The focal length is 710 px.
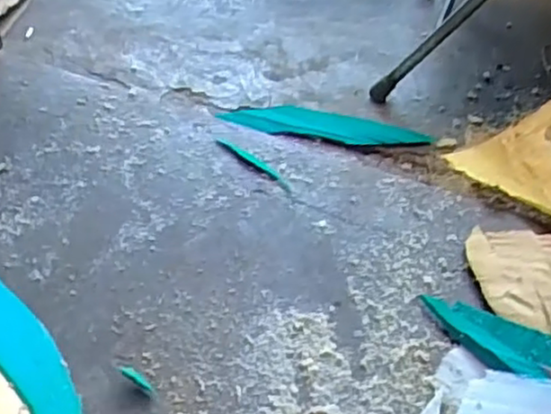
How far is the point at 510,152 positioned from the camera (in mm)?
998

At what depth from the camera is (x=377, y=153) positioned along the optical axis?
1.138m

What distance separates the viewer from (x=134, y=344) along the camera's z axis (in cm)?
73.7

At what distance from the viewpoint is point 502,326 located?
724 mm

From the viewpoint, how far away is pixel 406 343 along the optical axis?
0.743 meters

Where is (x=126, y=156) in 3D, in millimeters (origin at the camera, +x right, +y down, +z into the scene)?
(-191, -65, 910)

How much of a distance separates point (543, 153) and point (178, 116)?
1.654 ft

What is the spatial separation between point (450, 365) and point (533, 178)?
15.05 inches

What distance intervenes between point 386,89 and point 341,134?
11.1 centimetres

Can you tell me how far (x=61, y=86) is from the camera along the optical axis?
39.46 inches

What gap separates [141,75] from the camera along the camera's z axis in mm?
1247

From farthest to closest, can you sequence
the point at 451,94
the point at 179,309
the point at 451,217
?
1. the point at 451,94
2. the point at 451,217
3. the point at 179,309

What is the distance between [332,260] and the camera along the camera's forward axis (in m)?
0.815

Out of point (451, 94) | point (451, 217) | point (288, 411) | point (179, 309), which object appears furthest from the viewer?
point (451, 94)

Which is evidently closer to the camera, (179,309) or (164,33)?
(179,309)

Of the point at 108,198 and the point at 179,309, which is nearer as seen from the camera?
the point at 179,309

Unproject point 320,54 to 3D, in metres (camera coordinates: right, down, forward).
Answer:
(0.083, -0.280, 1.307)

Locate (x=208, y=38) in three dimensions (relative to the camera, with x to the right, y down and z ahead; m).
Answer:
(-0.126, -0.315, 1.328)

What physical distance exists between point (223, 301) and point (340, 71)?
615 millimetres

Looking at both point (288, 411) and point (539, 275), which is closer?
point (288, 411)

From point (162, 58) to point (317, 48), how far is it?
28.8 cm

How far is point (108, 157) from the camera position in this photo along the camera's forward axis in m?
0.905

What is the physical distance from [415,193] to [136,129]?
0.375 metres
